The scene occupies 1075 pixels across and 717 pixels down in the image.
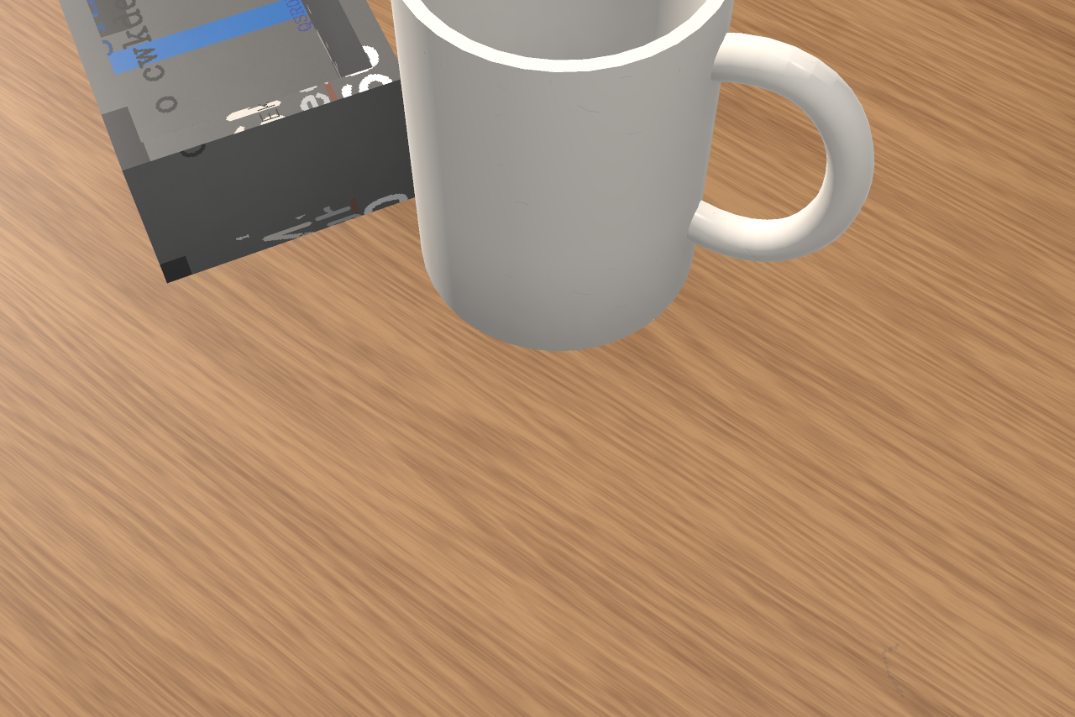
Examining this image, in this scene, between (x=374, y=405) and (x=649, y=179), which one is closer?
(x=649, y=179)

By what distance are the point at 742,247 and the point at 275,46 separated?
0.494 feet

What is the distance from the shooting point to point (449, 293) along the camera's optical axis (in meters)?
0.35

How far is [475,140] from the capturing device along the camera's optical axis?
28.8 cm

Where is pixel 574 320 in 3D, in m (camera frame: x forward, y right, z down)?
(0.337, 0.009, -0.009)

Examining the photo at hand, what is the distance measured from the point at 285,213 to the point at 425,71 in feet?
0.29

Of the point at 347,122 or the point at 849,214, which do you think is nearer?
the point at 849,214

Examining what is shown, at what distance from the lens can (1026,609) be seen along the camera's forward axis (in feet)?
1.03

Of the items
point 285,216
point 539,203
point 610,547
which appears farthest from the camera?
point 285,216

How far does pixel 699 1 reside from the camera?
311mm

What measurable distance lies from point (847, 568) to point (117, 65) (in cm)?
23.8

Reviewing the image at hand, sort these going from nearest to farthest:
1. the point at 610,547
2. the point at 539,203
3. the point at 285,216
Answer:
the point at 539,203 < the point at 610,547 < the point at 285,216

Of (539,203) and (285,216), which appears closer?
(539,203)

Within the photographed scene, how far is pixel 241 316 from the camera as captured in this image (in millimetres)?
354

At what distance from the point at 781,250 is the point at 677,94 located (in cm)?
6.1

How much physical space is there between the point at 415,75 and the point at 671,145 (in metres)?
0.06

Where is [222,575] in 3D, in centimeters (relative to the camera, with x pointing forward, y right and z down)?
(31.8, -7.0, 4.9)

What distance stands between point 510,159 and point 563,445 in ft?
0.26

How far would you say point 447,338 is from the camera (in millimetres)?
350

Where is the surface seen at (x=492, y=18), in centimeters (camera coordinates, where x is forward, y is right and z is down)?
(33.9, -1.1, -8.1)

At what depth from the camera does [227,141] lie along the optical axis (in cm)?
32.7

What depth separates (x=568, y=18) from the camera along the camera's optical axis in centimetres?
34.5

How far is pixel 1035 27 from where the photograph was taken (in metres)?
0.40
